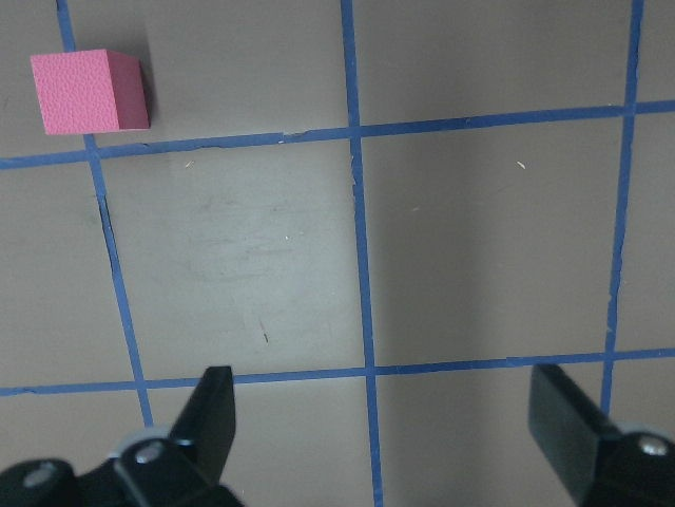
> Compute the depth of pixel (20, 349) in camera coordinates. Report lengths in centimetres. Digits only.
49.7
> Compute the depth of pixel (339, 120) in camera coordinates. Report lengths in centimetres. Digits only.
42.8
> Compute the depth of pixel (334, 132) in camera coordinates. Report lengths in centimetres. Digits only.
43.1
